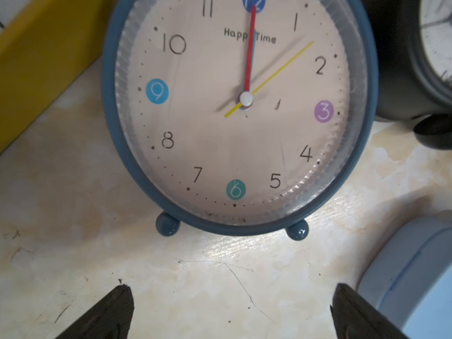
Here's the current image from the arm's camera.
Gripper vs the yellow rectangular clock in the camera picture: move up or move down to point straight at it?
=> up
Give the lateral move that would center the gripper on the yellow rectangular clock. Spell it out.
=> left: eight centimetres
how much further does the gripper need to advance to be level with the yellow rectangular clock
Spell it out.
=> three centimetres
